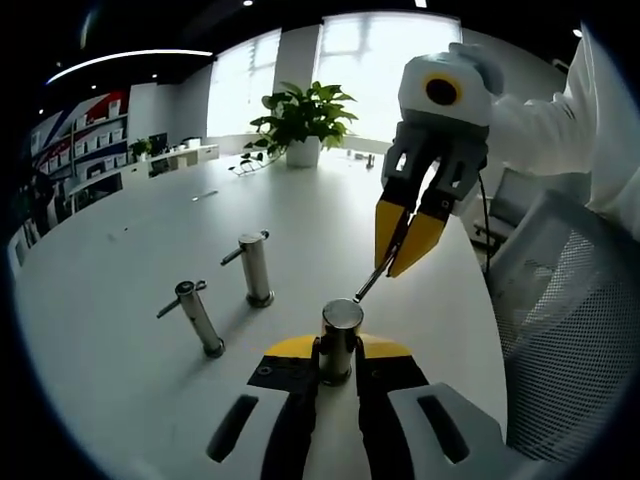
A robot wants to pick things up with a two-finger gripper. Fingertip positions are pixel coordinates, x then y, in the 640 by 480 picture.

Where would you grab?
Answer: [[236, 269], [274, 271]]

